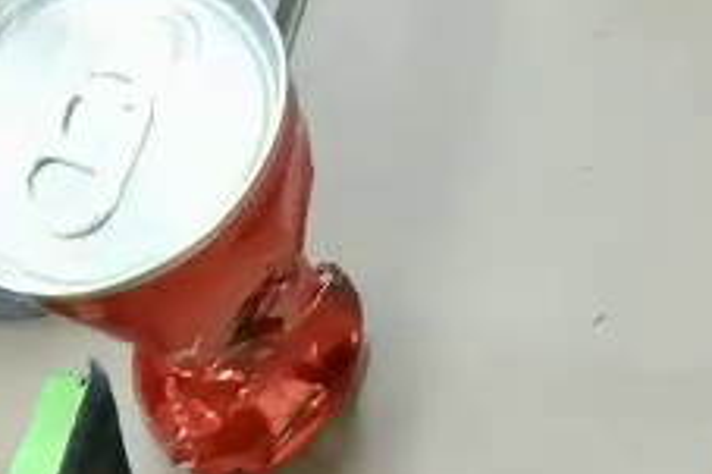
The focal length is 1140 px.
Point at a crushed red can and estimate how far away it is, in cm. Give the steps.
Pixel: (117, 167)
Edge pixels: (65, 313), (287, 70)
Apparent size = √((287 − 65)² + (313 − 70)²) = 329 px
True size ≈ 4.2 cm
Distance = focal length × true size / apparent size = 1140 × 4.2 / 329 = 14.6 cm
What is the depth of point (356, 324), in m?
0.24
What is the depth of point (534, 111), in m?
0.29
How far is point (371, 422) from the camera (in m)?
0.24
